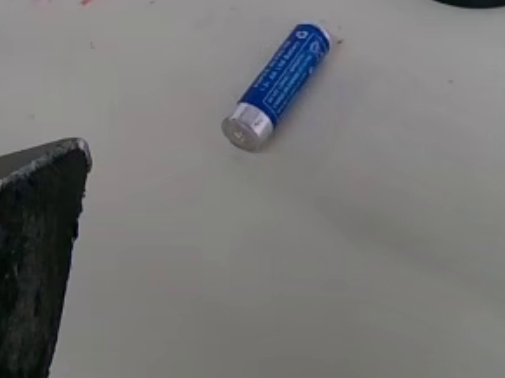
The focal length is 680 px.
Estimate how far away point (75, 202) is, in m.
0.099
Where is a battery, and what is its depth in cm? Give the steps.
Location: (276, 86)
Edge pixels: (234, 145), (322, 30)
Apparent size = √((322 - 234)² + (145 - 30)²) = 145 px
Physical size ≈ 4.9 cm
Distance = focal length × physical size / apparent size = 680 × 4.9 / 145 = 23.0 cm
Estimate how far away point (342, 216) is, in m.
0.193
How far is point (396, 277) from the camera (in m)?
0.171
